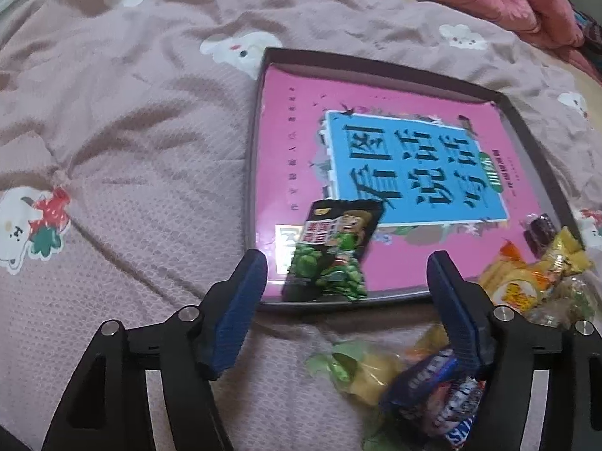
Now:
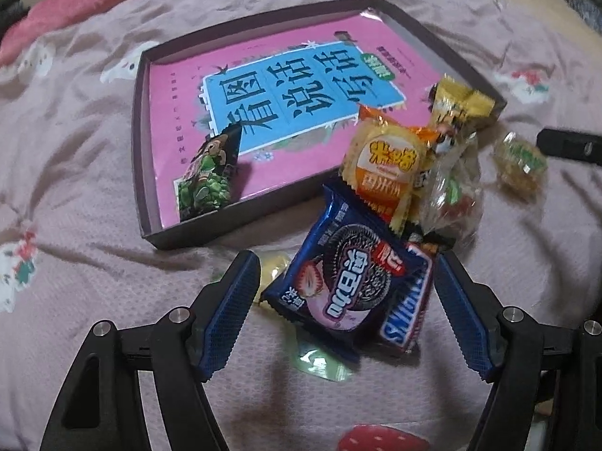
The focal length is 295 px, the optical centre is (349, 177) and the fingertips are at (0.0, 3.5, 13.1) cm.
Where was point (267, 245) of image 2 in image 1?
[371, 335]
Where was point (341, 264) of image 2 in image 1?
[459, 386]
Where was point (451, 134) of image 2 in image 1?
[555, 283]
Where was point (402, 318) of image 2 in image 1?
[465, 424]
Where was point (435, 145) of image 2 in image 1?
[544, 292]
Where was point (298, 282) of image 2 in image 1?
[426, 399]
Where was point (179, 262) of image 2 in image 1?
[276, 331]
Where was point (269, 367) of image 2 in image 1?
[339, 447]
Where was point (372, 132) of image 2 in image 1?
[512, 274]
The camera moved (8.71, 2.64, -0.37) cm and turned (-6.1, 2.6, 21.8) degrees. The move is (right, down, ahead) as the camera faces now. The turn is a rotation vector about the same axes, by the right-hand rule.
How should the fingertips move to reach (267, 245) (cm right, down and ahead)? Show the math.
In image 1: (371, 335)
Lens distortion: too large to triangulate
Depth by eye ≈ 17.4 cm
Right of the camera ≈ -5.1 cm
Down from the camera ≈ 4.1 cm
Offset = (right, down, depth) - fingertips = (-5.1, 4.1, 17.4) - (0.0, 3.5, 13.1) = (-5.1, 0.6, 4.3) cm
Would the fingertips close on that exact spot? no
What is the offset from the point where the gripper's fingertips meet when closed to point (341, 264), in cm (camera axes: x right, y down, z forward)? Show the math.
In image 1: (459, 386)
Lens distortion: too large to triangulate
Depth by eye ≈ 13.0 cm
Right of the camera ≈ -0.4 cm
Down from the camera ≈ 4.0 cm
Offset = (right, down, depth) - fingertips = (-0.4, 4.0, 13.0) - (0.0, 3.5, 13.1) = (-0.4, 0.5, -0.1) cm
Would the fingertips close on that exact spot? yes
